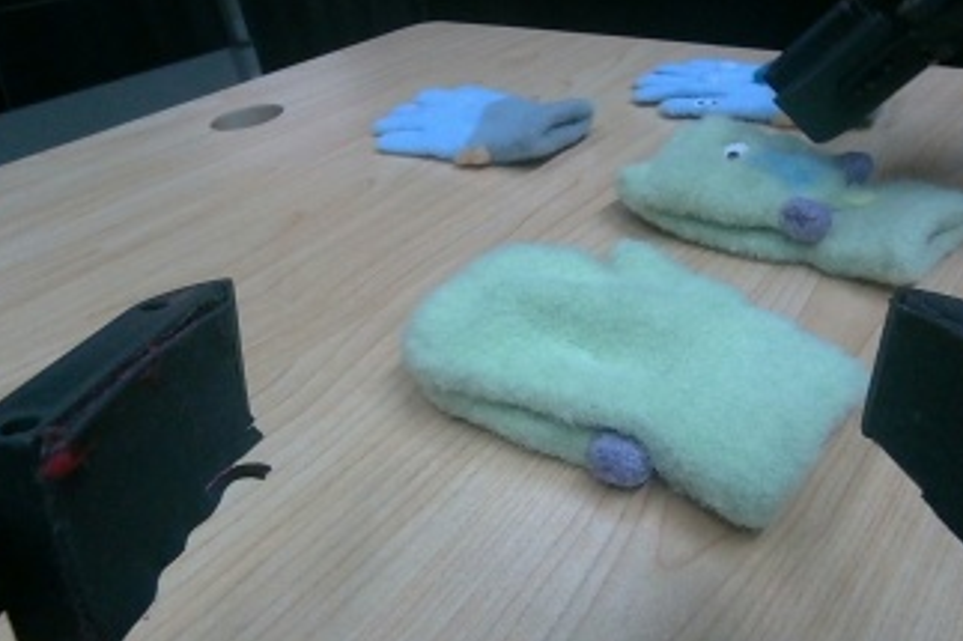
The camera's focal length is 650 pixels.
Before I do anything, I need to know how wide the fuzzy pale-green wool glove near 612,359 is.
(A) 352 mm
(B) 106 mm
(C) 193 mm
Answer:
B
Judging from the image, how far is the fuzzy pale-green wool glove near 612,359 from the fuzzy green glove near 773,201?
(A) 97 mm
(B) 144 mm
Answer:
A
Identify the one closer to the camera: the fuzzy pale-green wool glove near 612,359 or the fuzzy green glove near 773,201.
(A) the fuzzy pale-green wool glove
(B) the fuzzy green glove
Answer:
A
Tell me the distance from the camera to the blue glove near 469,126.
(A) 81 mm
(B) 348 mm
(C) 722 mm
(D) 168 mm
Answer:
B
